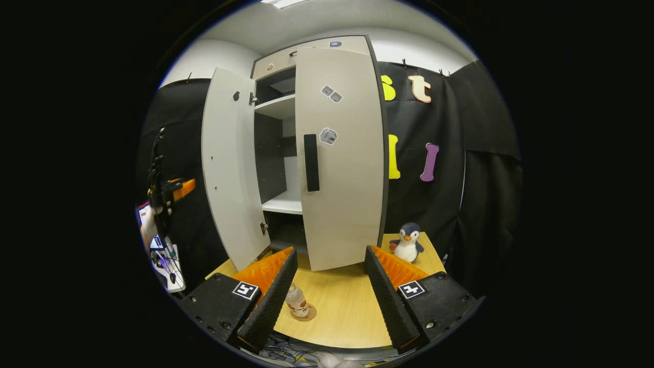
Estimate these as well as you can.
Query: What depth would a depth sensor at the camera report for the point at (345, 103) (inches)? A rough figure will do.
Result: 14
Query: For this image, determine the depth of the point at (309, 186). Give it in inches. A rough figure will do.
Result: 16
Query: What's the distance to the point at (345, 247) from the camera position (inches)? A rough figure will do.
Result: 20
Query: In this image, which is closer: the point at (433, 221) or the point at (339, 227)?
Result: point at (339, 227)
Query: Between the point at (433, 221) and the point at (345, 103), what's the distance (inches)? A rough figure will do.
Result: 40
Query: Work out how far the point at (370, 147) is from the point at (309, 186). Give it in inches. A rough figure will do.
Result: 8
